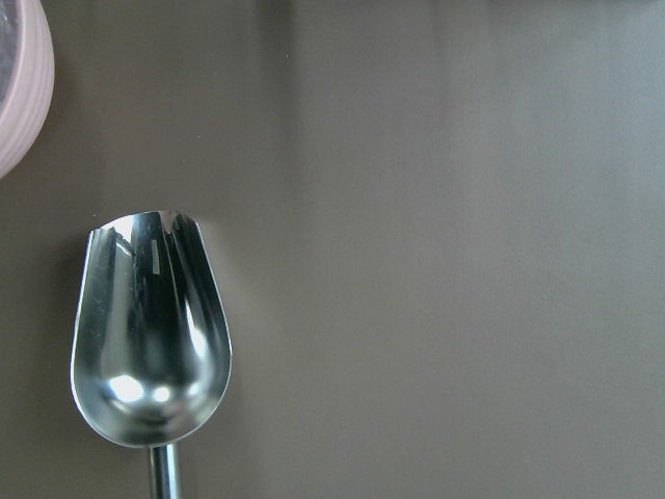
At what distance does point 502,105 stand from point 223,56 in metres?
0.20

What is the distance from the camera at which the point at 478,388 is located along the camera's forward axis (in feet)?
1.12

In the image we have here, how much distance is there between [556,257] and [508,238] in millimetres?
37

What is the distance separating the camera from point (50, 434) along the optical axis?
324mm

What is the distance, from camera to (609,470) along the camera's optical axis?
34.6 centimetres

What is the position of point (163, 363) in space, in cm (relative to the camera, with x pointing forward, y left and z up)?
(30.4, 10.8, -7.3)

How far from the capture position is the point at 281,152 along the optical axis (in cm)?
33.2

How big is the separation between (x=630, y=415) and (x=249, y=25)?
0.39 metres

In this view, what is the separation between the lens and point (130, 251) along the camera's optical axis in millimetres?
312

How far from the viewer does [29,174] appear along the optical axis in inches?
12.71

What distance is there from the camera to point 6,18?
263 mm

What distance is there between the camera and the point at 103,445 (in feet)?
1.07

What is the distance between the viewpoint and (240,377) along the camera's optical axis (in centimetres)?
33.1

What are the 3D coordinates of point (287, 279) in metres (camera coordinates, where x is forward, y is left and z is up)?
(0.333, 0.032, -0.022)

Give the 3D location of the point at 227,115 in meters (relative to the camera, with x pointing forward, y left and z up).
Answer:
(0.330, 0.073, 0.091)

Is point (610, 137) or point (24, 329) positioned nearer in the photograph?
point (24, 329)

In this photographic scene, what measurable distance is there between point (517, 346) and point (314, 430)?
156 millimetres

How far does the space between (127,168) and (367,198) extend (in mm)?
165

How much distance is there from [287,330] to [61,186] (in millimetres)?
181
